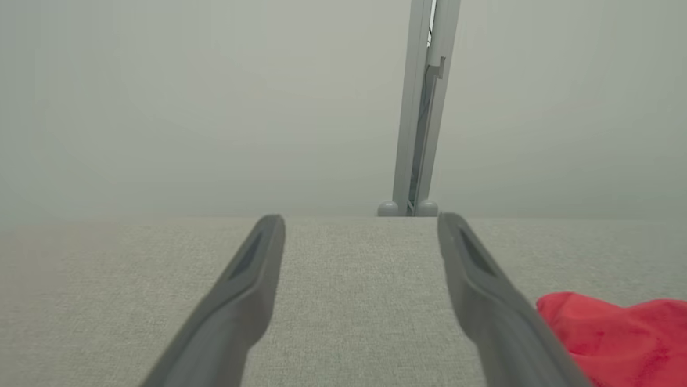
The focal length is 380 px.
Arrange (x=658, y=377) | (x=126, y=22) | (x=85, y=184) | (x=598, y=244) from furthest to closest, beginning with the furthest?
(x=85, y=184) > (x=126, y=22) > (x=598, y=244) > (x=658, y=377)

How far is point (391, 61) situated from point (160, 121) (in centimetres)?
39.4

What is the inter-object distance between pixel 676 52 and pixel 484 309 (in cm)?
80.2

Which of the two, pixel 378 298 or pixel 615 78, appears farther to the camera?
pixel 615 78

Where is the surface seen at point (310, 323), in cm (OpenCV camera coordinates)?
(-2.4, 9.2, 27.7)

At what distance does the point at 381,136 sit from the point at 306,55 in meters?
0.18

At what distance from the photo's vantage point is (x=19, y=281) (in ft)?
1.07

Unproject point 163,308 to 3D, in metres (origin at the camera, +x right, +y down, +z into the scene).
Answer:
(-0.134, 0.085, 0.293)

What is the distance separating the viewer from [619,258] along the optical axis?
35.8 centimetres

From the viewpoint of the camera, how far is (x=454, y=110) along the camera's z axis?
2.168ft

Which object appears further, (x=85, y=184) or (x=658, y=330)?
(x=85, y=184)

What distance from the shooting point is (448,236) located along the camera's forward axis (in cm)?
9.6

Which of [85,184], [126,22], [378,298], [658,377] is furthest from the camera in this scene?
[85,184]

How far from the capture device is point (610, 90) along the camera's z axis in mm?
639

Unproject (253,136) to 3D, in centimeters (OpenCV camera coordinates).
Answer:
(-15.3, -9.8, 66.9)

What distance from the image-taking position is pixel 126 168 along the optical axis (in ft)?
2.28

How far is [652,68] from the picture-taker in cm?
62.1

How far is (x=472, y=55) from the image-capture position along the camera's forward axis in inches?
24.48

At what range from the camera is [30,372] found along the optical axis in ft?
0.79

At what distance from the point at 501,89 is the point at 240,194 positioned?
0.50 meters

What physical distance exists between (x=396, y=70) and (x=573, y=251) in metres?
0.39

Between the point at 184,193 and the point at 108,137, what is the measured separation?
0.15 metres
